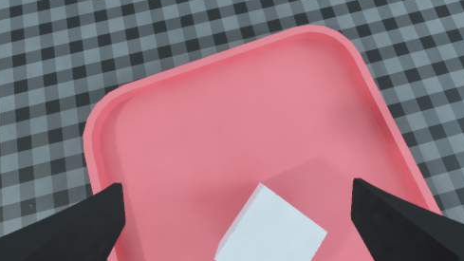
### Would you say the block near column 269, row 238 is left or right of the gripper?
right

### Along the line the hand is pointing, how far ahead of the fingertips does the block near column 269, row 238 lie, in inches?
1.6 inches

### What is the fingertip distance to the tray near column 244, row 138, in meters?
0.103 meters

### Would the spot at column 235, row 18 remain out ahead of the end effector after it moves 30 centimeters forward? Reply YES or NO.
NO

